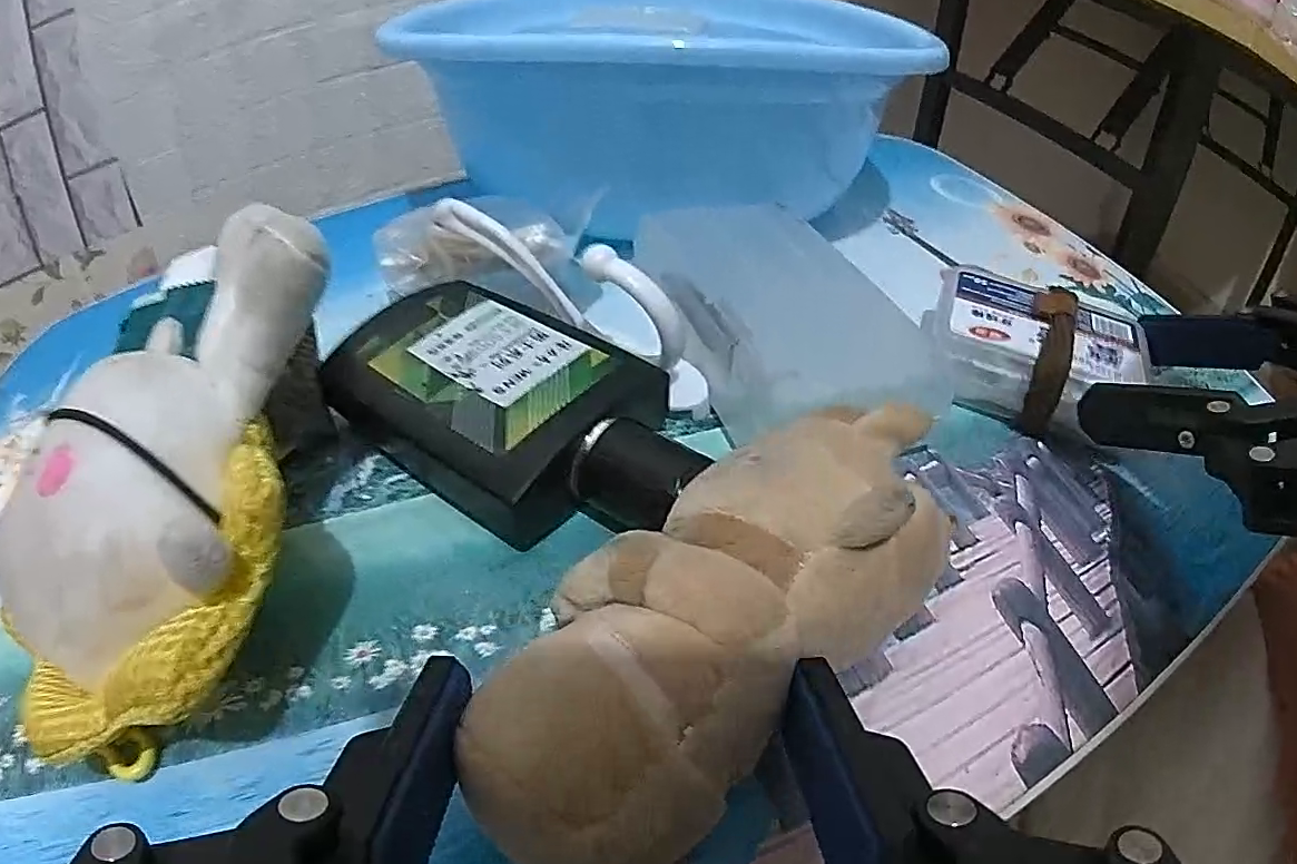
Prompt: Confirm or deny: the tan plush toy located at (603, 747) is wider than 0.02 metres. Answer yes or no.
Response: Yes.

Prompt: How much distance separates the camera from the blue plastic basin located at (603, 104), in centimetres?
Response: 19.6 centimetres.

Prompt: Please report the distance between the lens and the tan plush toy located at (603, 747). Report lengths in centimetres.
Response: 8.8 centimetres.

